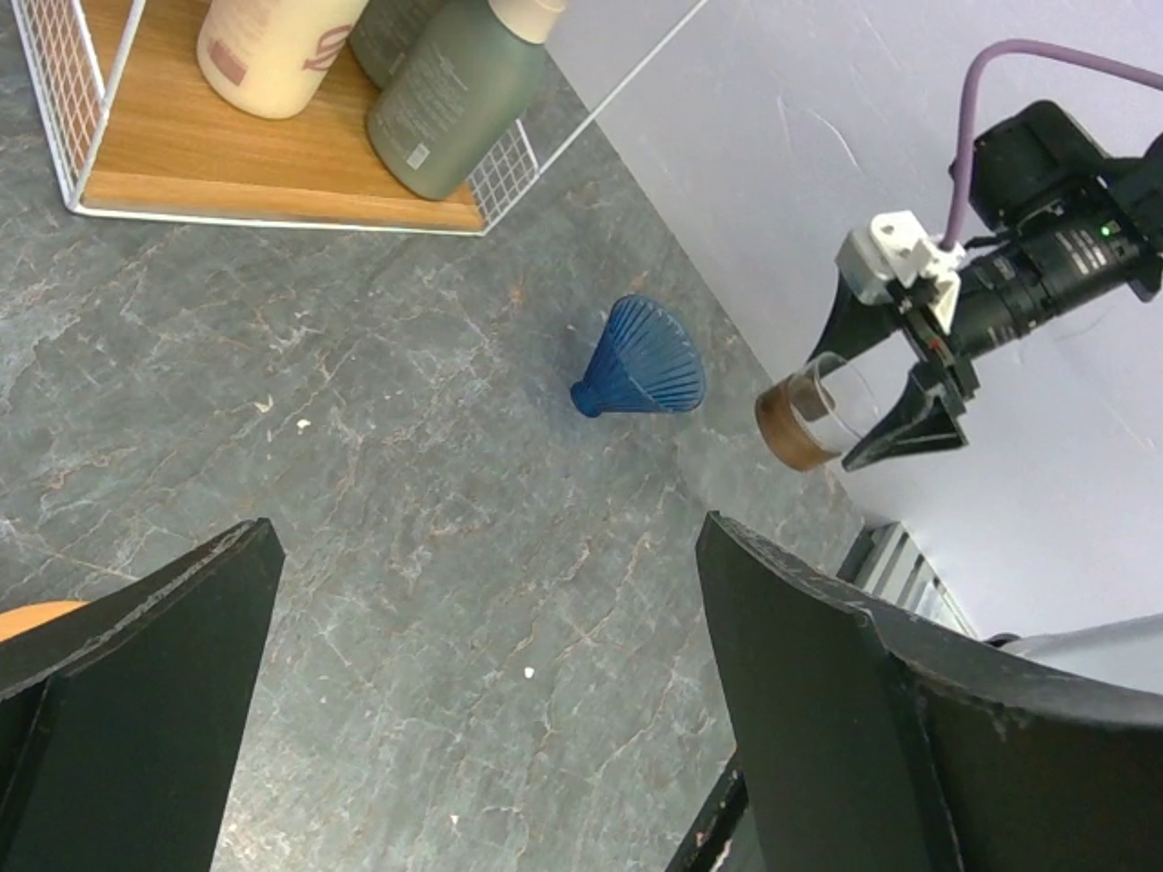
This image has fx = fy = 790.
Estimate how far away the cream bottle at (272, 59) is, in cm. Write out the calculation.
Physical size ≈ 8.8 cm
Edge pixels: (197, 59), (335, 59)
Size in the image = 335 − 197 = 138 px
Depth = focal length × physical size / size in the image = 790 × 8.8 / 138 = 50.4 cm
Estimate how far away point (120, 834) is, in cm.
8.6
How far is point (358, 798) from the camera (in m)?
0.392
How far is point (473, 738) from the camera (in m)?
0.443
